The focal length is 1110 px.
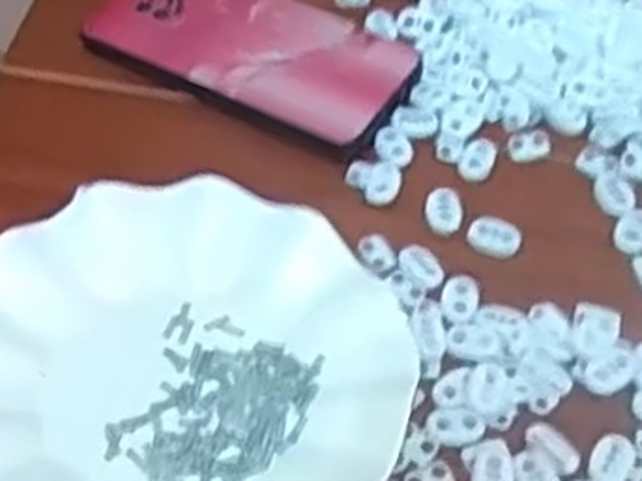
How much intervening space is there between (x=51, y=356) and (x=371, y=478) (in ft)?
0.459

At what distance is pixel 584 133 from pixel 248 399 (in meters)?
0.214

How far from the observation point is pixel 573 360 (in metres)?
0.464

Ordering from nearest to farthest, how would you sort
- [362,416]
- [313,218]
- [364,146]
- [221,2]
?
[362,416], [313,218], [364,146], [221,2]

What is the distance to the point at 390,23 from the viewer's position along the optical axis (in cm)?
58.4

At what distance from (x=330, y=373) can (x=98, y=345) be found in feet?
0.317

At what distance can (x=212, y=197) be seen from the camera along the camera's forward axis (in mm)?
485

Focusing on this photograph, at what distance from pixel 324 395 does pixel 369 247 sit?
83 mm

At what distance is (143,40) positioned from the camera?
0.565 metres

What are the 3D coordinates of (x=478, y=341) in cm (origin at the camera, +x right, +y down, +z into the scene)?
(6.4, 4.1, 46.3)

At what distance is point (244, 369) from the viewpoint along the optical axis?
45.3 centimetres

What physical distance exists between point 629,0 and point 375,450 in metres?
0.288

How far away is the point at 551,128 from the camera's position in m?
0.545

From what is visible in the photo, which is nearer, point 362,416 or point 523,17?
point 362,416

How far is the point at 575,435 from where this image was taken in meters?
0.443

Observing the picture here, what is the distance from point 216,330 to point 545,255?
0.491 ft

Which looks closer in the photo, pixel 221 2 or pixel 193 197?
pixel 193 197

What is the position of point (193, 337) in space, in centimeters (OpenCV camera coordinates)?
(-5.3, 4.1, 46.2)

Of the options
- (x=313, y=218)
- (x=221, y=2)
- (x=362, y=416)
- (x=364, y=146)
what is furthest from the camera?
(x=221, y=2)

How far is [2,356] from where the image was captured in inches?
17.39

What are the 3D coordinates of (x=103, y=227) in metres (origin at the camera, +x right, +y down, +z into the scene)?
(-0.095, -0.006, 0.477)

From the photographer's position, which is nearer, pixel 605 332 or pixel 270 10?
pixel 605 332

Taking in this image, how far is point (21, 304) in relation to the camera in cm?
45.5
